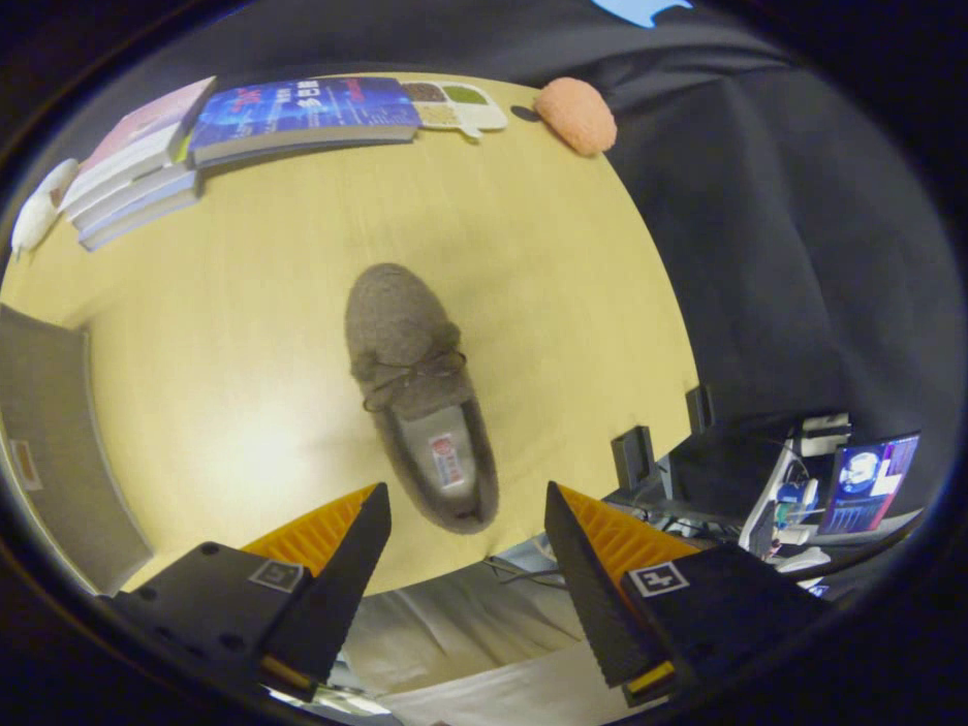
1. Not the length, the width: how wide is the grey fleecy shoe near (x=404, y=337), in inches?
approx. 2.8 inches
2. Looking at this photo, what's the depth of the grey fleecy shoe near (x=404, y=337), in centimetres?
approx. 21.9 centimetres
